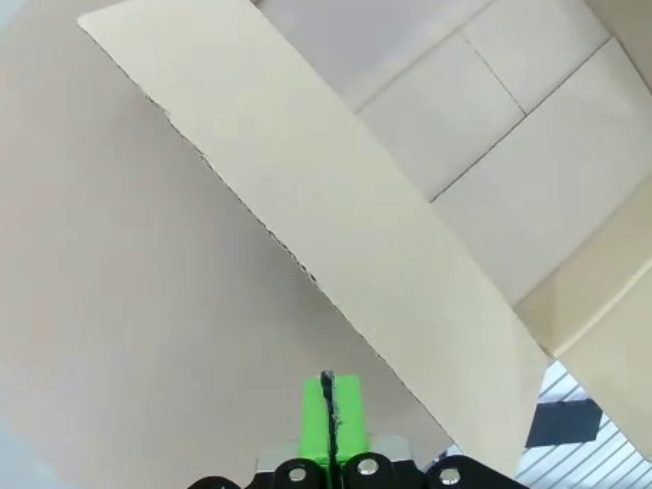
The distance from the camera to the spot at (213,72) is 25.1 cm.
The spot at (132,159) is at a depth of 42.3 cm.
The spot at (182,300) has a depth from the camera of 44.5 cm.
As the crow flies, the spot at (238,135) to the spot at (213,72) is 4.0 cm.
Seen from the camera, the spot at (238,135) lies at a depth of 24.1 cm.
Measured from the camera, the spot at (585,60) is 40.6 cm away.
The photo places the spot at (458,331) at a depth of 28.9 cm.
The depth at the spot at (522,333) is 34.0 cm.
